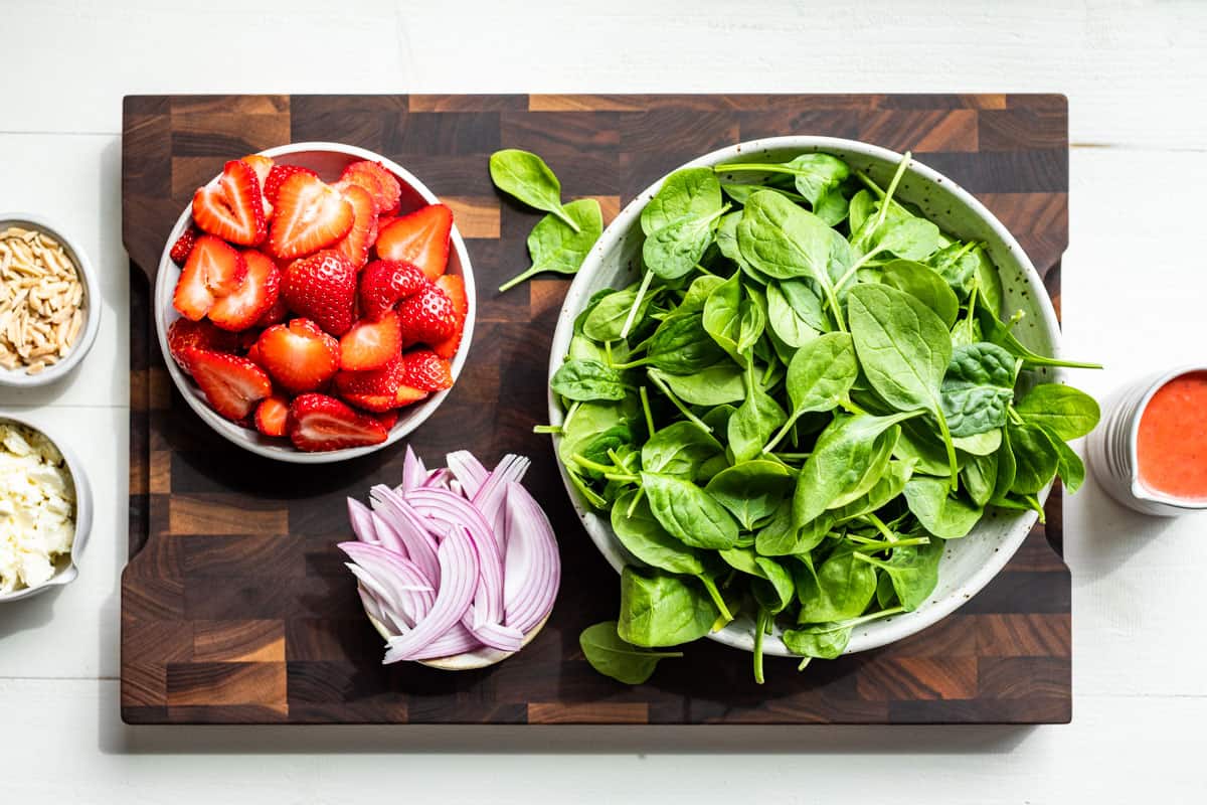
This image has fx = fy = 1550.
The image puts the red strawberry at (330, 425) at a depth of 749 millimeters.
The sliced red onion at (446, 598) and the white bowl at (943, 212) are 304 millimeters apart.
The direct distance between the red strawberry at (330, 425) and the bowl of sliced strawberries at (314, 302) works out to 60 millimeters.
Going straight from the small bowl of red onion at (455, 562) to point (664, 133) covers 243 millimeters.
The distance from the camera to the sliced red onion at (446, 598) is 760 millimeters.
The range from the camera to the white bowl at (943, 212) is 737 millimeters.
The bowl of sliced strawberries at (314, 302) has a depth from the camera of 739 millimeters.
